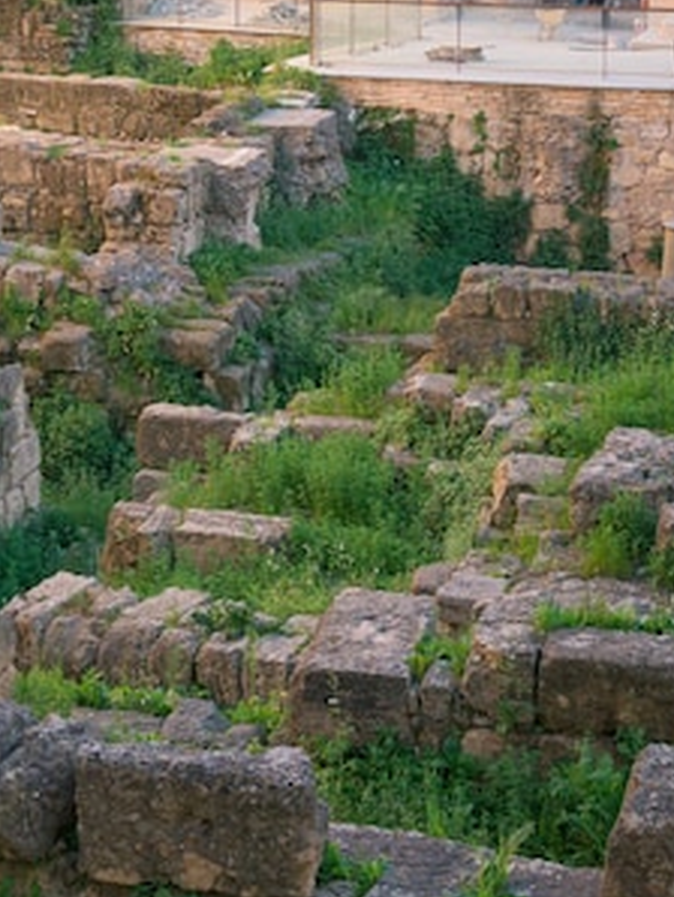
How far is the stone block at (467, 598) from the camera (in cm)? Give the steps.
Edges: (445, 627), (499, 574)
True size ~ 34.2 cm
Apparent size = sqrt((499 - 445)**2 + (627 - 574)**2) = 76 px
Focal length ~ 2140 px
Depth = focal length * true size / apparent size = 2140 * 34.2 / 76 = 963.0 cm
